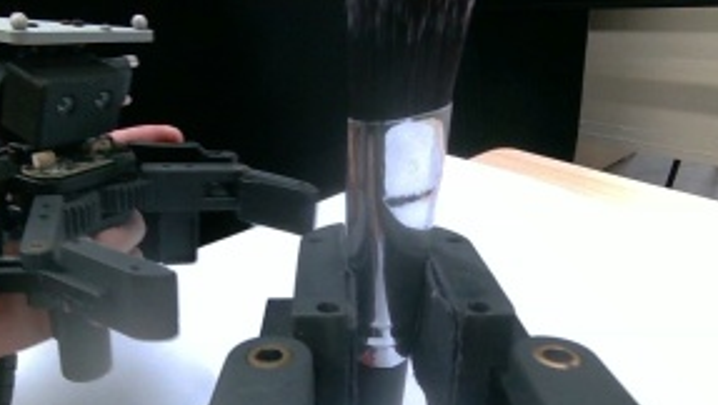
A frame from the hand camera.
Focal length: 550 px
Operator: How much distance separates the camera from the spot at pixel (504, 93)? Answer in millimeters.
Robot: From where the picture was taken, the spot at pixel (504, 93) is about 1471 millimeters away.
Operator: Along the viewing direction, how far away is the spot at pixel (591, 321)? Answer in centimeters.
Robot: The distance from the camera to the spot at pixel (591, 321) is 35.2 centimeters.
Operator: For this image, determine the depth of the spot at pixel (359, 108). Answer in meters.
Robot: In this image, the depth of the spot at pixel (359, 108) is roughly 0.077 meters.
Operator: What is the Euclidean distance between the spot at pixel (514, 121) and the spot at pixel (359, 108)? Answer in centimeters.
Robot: The spot at pixel (359, 108) lies at a distance from the spot at pixel (514, 121) of about 147.3 centimeters.
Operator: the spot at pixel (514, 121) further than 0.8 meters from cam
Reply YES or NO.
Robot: YES
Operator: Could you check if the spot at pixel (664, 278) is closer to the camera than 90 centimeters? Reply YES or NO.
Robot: YES
